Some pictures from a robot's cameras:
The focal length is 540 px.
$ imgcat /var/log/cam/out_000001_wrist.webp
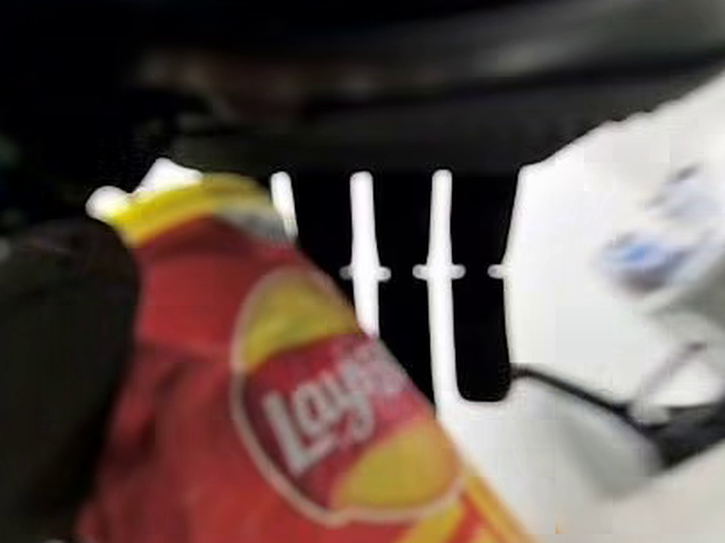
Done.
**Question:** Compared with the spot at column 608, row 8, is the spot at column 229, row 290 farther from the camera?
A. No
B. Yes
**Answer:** B.

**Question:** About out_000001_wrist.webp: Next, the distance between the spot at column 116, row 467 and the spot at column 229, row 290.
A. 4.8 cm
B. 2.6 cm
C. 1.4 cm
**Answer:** B.

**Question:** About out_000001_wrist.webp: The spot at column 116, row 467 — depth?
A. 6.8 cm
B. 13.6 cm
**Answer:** A.

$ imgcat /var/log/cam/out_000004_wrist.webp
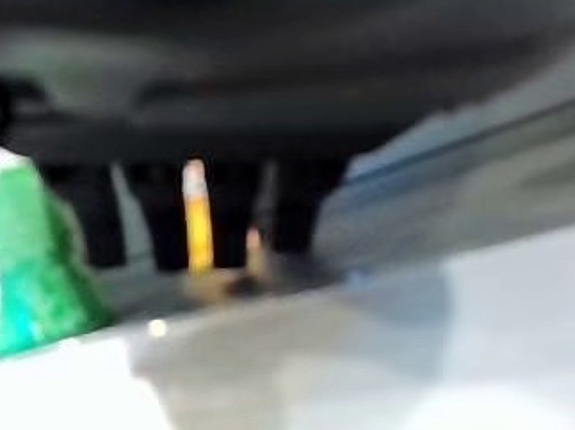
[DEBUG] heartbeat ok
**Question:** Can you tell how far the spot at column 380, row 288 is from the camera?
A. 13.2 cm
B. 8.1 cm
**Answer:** B.

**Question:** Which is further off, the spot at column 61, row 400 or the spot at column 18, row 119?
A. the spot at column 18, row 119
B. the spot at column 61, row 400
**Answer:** B.

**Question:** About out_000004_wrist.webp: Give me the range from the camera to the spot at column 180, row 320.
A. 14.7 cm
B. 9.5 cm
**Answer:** B.

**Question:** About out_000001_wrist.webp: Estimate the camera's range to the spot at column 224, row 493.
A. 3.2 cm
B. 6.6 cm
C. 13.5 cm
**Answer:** B.

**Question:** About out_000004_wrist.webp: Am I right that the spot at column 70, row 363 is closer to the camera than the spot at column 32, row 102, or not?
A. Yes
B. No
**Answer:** B.

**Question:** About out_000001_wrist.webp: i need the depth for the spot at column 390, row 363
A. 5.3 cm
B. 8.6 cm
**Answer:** B.

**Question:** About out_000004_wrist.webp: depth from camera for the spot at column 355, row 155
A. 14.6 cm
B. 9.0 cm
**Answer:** B.

